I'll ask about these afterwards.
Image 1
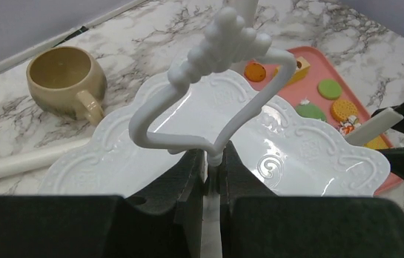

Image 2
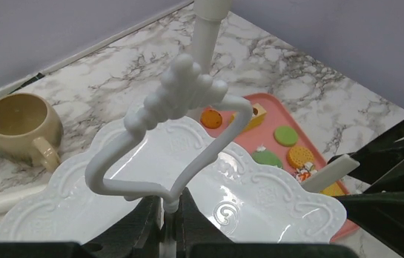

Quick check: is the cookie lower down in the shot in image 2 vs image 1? yes
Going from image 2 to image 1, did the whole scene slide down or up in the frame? up
